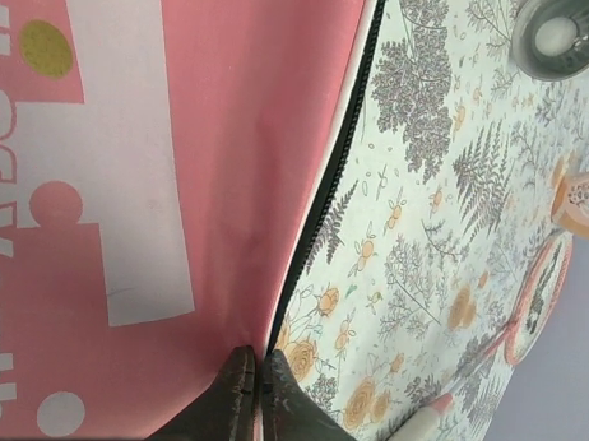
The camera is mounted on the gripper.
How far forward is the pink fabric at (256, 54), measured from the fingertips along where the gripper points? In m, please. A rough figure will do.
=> 0.06
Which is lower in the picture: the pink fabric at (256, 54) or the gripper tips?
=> The gripper tips
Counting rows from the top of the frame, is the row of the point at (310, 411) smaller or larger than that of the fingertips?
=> Larger
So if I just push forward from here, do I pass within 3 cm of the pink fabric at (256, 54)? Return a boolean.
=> False
